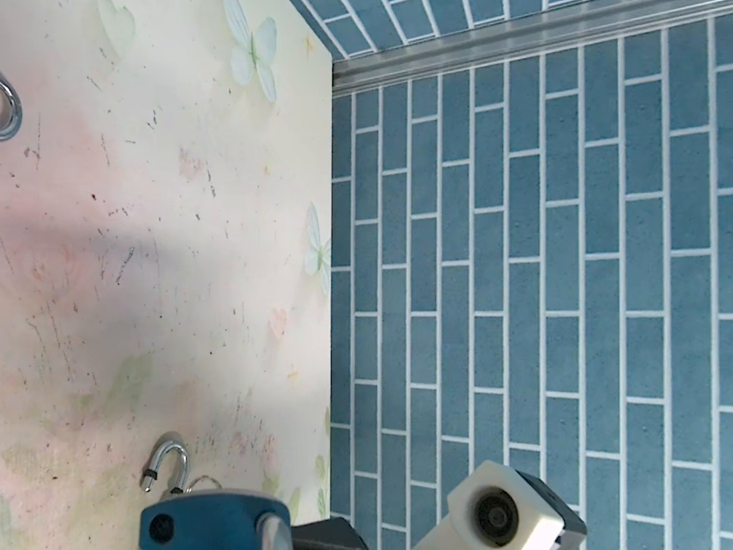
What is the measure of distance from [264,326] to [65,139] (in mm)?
264

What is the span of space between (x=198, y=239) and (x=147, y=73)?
118 millimetres

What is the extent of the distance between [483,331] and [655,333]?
0.593 feet

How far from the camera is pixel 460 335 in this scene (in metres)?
0.692

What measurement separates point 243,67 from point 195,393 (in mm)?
286

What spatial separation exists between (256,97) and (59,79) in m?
0.240

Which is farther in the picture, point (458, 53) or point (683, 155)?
point (458, 53)

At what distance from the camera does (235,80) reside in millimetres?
455

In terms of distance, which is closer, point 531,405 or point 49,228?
point 49,228

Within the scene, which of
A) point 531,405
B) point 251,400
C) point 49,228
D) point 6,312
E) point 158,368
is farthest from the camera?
point 531,405

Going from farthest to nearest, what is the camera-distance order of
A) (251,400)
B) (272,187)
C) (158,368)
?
(272,187) > (251,400) > (158,368)

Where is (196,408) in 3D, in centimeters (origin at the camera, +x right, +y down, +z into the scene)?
(-13.8, 10.1, 37.8)

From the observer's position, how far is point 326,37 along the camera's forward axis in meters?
0.671

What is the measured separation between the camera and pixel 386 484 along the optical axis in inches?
27.74

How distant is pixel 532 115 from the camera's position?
68.9cm

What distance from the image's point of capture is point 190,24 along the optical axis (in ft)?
1.289

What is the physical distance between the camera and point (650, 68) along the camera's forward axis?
0.656 metres

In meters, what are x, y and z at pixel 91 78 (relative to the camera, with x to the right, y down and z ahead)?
(-0.170, -0.113, 0.290)

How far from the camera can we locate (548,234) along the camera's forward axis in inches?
26.47

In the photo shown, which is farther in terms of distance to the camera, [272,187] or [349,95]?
[349,95]

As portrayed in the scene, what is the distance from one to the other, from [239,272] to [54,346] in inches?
8.11

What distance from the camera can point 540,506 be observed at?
0.630 feet

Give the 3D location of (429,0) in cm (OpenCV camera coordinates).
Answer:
(6.3, -29.1, 61.9)
